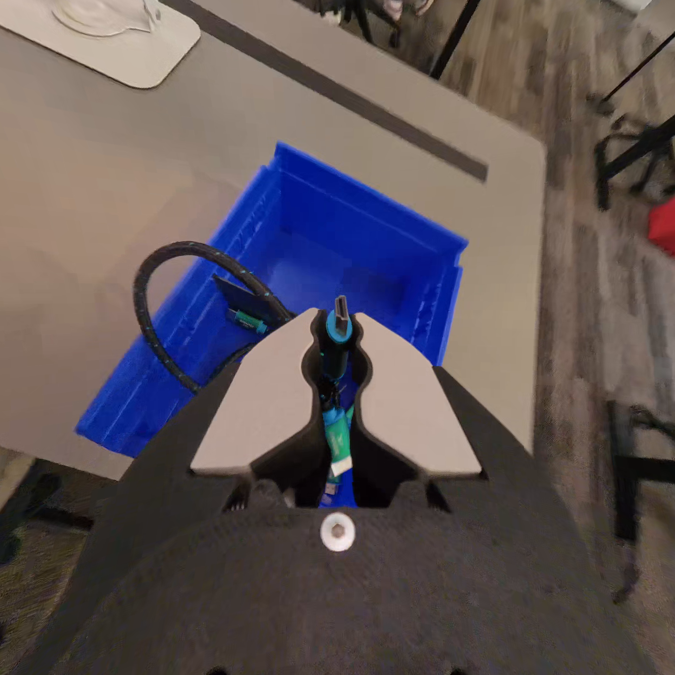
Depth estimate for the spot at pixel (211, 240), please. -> 217 millimetres.
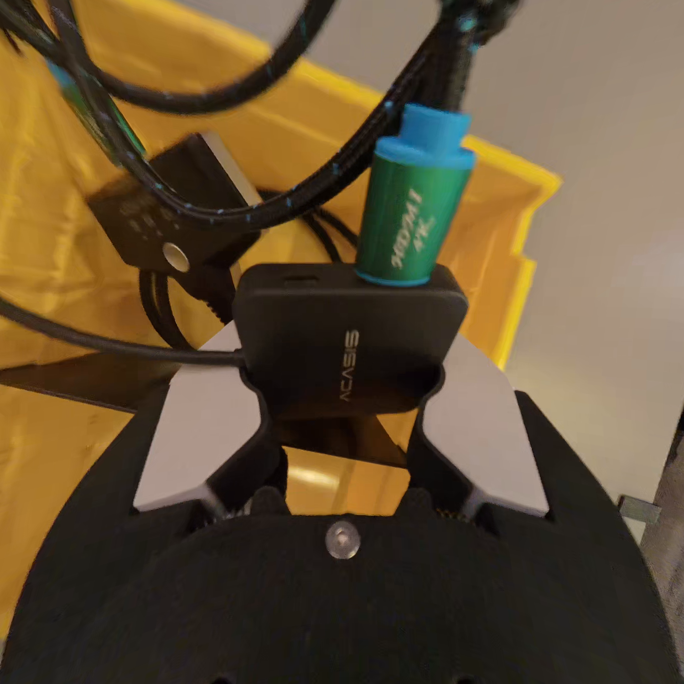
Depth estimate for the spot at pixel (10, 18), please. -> 82 millimetres.
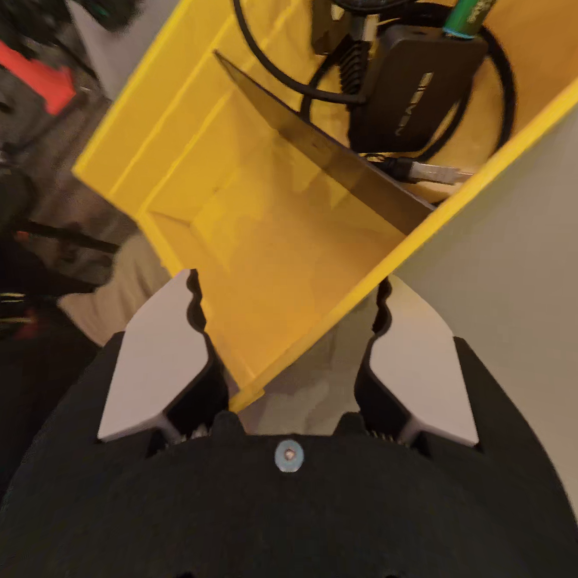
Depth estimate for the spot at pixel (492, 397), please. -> 65 millimetres.
